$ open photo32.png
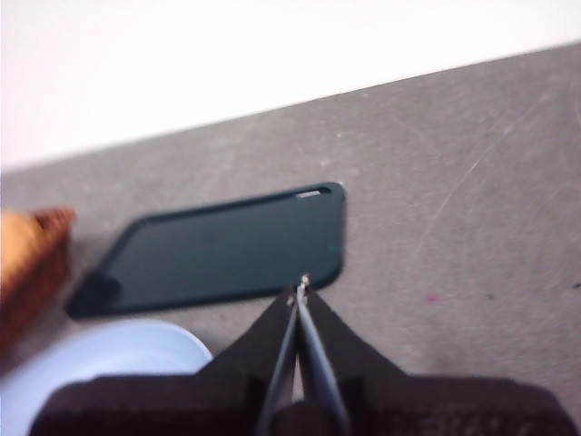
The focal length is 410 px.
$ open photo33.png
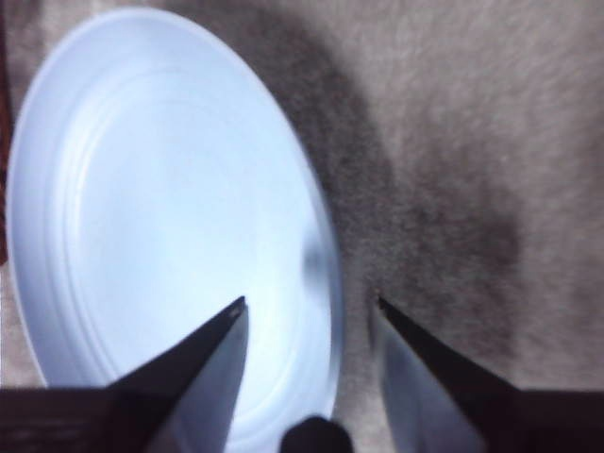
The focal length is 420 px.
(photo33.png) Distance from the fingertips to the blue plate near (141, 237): 11.2 centimeters.
